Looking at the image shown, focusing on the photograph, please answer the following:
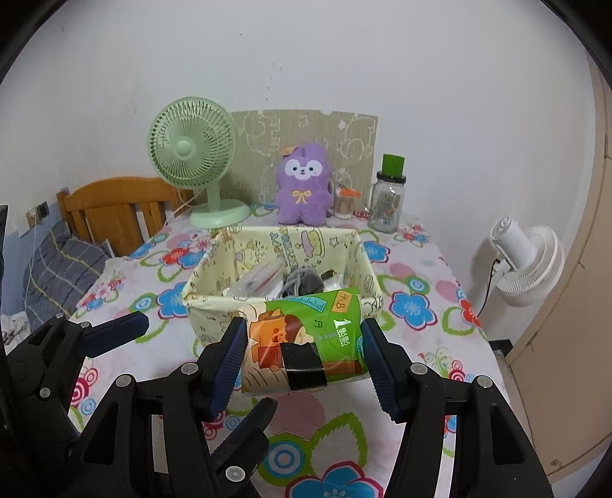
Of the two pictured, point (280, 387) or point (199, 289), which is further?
point (199, 289)

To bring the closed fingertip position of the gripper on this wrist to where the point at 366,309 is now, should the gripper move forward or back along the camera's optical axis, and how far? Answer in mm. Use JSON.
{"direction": "forward", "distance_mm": 81}

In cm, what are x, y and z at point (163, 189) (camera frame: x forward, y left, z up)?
(66.6, 47.6, 24.6)

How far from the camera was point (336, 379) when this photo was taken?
0.10 metres

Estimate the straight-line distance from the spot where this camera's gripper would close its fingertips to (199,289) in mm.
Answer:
157

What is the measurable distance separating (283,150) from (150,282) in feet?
1.56

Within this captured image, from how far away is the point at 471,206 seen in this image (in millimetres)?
614

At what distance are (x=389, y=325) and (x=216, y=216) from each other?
48.0 cm

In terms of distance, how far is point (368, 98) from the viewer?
0.50 m

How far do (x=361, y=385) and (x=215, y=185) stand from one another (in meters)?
0.55

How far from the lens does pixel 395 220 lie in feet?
1.75

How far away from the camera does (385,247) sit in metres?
0.49

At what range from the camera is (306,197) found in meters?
0.54

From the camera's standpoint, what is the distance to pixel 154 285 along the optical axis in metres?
0.36

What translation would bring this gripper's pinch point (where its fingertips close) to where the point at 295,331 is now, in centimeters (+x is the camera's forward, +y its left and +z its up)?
(-1.2, 0.6, 0.1)

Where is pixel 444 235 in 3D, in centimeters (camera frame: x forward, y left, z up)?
(68.3, -46.6, 8.9)

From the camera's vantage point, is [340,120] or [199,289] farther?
[340,120]

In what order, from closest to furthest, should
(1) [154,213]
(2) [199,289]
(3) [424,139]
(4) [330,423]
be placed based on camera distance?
(4) [330,423] → (2) [199,289] → (3) [424,139] → (1) [154,213]

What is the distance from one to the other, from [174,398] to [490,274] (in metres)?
0.80

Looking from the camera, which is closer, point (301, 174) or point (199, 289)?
point (199, 289)

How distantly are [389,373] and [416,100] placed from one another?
0.69 m

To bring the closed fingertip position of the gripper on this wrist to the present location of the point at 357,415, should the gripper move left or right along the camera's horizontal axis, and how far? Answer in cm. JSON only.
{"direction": "right", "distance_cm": 5.5}

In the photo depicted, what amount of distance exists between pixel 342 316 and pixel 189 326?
0.26 metres

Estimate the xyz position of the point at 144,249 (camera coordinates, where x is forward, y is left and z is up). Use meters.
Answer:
(0.467, 0.381, 0.032)

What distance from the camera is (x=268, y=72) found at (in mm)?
485

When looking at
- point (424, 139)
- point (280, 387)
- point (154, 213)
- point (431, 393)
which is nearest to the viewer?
point (431, 393)

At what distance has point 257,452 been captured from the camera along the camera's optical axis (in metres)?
0.07
